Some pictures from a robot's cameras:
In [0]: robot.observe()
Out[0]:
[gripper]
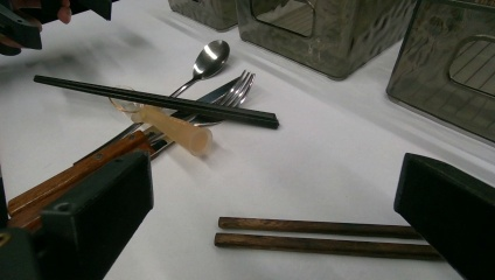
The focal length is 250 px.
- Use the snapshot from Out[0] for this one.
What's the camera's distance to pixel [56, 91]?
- 0.284 m, roughly.
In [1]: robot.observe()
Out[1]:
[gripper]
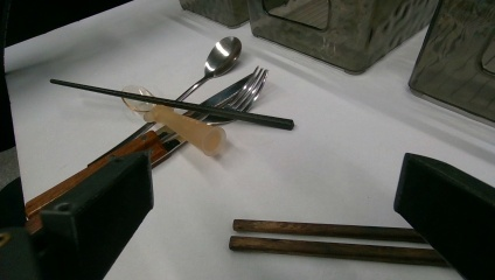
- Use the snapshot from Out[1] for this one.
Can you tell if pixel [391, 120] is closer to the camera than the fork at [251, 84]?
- yes
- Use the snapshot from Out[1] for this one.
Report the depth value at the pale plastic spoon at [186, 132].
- Maybe 0.176 m.
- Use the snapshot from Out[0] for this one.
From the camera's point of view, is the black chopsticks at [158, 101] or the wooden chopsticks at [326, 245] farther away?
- The black chopsticks is further away.
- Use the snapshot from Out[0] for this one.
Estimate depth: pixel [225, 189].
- Pixel [225, 189] sits about 0.167 m away.
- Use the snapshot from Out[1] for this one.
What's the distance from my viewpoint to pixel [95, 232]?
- Roughly 0.060 m from the viewpoint.
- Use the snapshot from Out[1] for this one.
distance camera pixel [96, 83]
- Pixel [96, 83] sits about 0.294 m away.
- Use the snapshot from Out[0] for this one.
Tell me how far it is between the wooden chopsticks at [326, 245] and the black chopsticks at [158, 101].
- Estimated: 0.172 m.
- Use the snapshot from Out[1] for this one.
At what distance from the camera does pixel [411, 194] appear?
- 0.078 m or so.
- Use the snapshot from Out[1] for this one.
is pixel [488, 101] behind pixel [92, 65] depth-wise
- no
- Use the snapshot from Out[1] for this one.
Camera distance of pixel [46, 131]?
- Estimated at 0.245 m.
